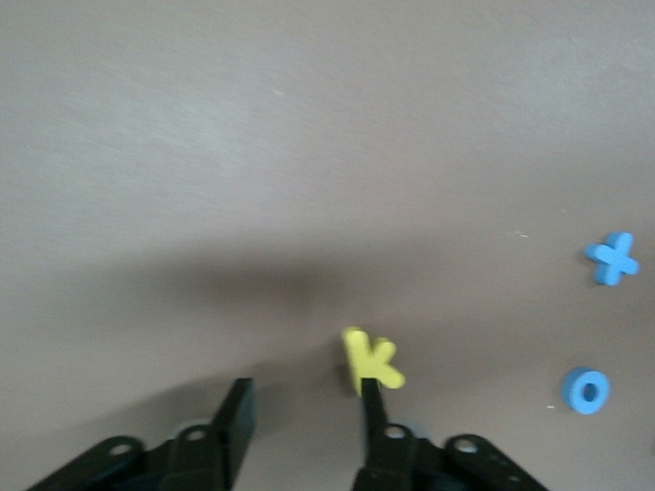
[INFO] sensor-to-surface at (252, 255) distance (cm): 17.4
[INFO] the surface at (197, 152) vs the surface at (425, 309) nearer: surface at (197, 152)
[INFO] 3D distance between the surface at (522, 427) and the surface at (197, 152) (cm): 21.8
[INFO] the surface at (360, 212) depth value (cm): 18.4
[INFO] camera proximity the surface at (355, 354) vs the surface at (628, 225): surface at (355, 354)
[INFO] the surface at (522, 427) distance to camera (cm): 21.5
